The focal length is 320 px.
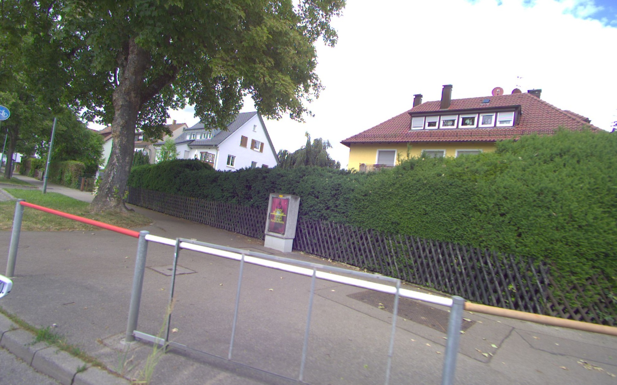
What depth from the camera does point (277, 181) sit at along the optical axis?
9.60m

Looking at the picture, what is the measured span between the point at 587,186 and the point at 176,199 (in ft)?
43.1

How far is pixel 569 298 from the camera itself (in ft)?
16.3

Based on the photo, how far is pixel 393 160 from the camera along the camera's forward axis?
906 inches

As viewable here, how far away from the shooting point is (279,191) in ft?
30.4

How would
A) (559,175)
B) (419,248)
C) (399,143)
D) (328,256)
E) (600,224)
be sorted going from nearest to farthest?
(600,224)
(559,175)
(419,248)
(328,256)
(399,143)

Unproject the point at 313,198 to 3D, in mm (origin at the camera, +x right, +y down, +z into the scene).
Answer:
(104, -61, 8305)

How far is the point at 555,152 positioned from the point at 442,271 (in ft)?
9.20

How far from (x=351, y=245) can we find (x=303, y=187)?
212cm

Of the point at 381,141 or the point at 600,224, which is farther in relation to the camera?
the point at 381,141

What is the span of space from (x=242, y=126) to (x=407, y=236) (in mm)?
35796

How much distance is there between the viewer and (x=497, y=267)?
17.6ft

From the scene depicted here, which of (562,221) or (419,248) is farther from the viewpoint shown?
(419,248)

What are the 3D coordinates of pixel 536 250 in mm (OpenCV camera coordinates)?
(3608, 760, 5040)

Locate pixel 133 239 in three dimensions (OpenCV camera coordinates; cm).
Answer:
(-419, 87, 752)

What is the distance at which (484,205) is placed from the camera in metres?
5.58

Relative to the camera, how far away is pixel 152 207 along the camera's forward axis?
14955 mm

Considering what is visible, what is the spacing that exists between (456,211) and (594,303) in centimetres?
239

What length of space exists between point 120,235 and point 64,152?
32.5m

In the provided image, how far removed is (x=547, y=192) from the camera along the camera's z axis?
16.6ft

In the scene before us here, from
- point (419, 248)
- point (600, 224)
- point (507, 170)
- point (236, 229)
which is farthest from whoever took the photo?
point (236, 229)

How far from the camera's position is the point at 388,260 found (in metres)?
6.71

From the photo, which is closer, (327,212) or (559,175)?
(559,175)
